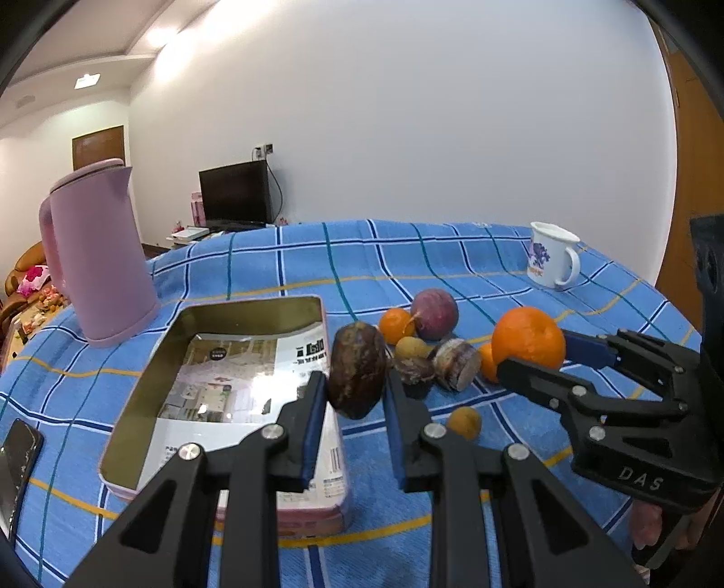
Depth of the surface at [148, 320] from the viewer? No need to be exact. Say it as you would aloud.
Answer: three hundred three millimetres
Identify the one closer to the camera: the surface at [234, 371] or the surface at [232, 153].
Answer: the surface at [234, 371]
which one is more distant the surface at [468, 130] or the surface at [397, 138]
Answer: the surface at [397, 138]
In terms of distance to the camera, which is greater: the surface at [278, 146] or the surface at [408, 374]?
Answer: the surface at [278, 146]
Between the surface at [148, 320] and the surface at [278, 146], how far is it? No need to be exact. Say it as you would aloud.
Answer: one thousand six hundred eighty millimetres
